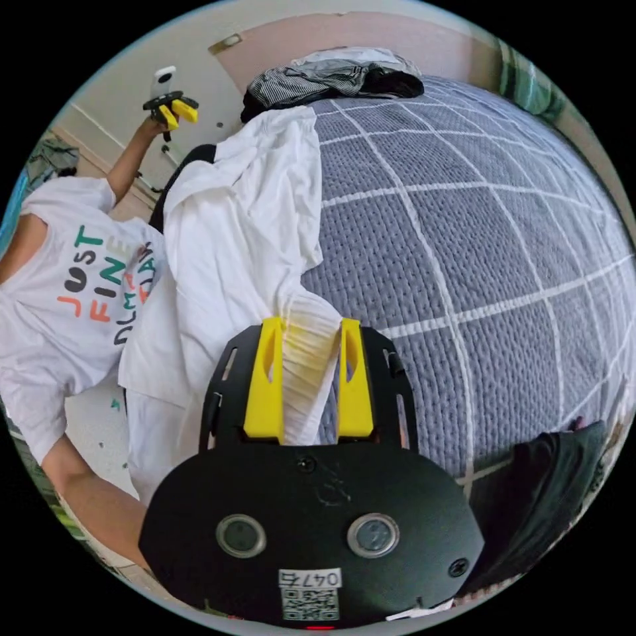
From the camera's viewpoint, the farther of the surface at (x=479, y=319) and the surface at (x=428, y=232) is the surface at (x=428, y=232).
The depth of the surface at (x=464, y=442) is 147 millimetres.
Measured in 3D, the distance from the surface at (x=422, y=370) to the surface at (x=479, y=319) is 95 millimetres.
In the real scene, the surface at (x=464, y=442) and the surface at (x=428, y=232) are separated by 261 millimetres, point to point.
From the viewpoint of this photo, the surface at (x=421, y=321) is 186 millimetres away.
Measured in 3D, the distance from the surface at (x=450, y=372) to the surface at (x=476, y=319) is 70 millimetres.
